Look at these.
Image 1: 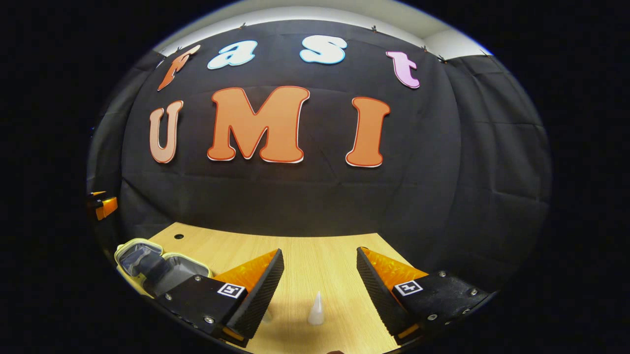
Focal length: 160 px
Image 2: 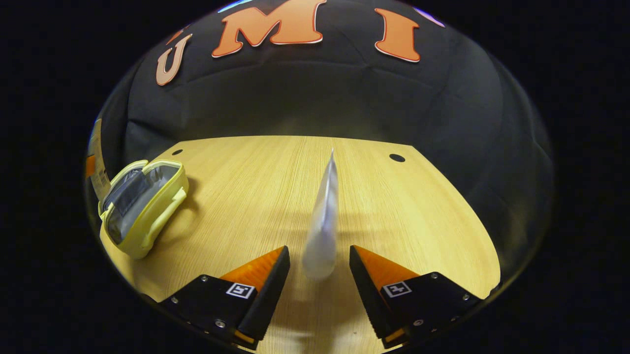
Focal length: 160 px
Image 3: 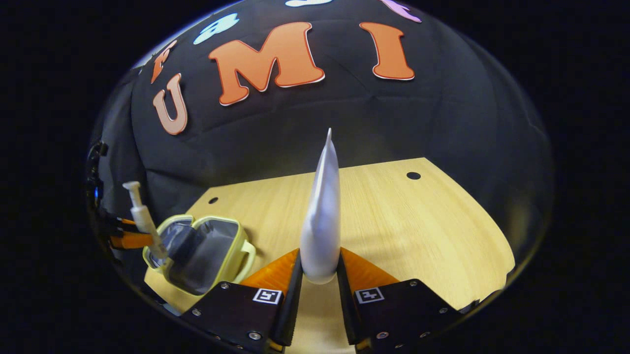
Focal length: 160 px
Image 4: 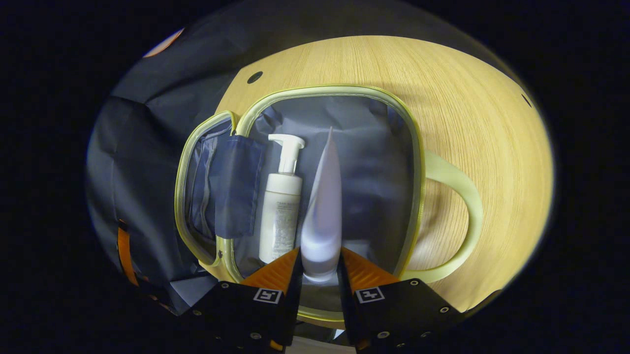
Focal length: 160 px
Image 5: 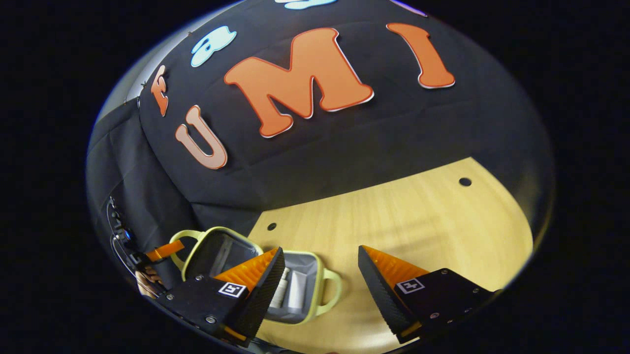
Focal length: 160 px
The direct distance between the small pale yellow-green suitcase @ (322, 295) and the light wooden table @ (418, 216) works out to 401 millimetres.
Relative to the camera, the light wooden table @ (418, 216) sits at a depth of 423 millimetres.
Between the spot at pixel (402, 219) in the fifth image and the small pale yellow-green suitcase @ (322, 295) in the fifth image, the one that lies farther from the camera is the spot at pixel (402, 219) in the fifth image.
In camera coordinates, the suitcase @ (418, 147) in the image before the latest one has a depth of 109 millimetres.
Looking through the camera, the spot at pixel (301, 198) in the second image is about 286 millimetres away.
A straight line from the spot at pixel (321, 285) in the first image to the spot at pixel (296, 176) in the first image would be 431 millimetres long.
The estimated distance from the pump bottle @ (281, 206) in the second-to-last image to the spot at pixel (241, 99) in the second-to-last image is 354 millimetres.
